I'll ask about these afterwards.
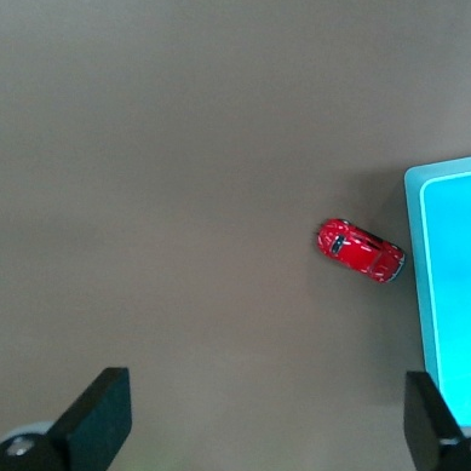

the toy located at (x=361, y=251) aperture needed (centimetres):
4.6
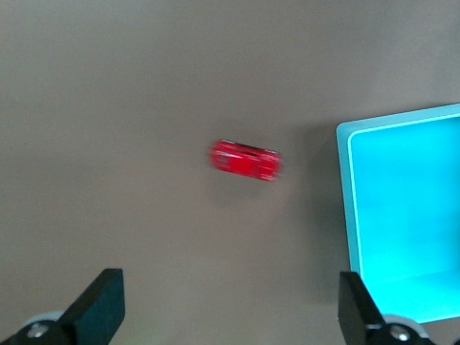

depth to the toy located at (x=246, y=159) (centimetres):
56.5
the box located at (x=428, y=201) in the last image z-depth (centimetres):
62.5
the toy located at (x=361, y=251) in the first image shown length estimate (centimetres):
10.8
